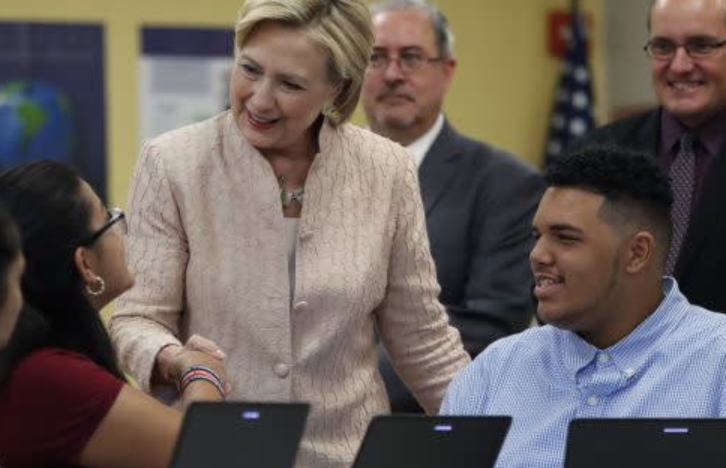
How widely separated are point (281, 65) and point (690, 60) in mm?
1855

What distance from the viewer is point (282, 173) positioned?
5922 mm

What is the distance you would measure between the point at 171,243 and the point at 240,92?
0.28 meters

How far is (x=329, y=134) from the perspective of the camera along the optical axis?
19.5 feet

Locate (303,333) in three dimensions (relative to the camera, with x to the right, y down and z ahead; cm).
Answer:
(-10, 17, 574)

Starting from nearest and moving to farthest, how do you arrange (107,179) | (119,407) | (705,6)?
(119,407) → (705,6) → (107,179)

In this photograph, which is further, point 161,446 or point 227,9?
point 227,9

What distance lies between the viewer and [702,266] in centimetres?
705

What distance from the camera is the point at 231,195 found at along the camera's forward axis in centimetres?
579

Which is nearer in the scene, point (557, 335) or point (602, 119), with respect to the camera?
point (557, 335)

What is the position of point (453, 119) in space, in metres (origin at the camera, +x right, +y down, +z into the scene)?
(0.35, -0.45, 13.13)

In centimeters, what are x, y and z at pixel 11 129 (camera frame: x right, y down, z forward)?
(-128, -38, 1225)

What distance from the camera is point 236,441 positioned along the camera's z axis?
12.5ft

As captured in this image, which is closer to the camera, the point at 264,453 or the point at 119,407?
the point at 264,453

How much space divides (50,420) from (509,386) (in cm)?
128

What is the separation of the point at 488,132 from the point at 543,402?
25.2ft

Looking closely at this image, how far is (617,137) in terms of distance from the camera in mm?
7481

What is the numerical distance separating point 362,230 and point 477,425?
1.66 metres

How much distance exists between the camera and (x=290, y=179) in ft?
19.4

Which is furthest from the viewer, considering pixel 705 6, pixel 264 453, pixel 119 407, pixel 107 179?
pixel 107 179

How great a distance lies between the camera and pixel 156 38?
12.5m

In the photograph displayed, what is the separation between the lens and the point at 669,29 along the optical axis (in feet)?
24.3

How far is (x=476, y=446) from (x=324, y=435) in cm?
155
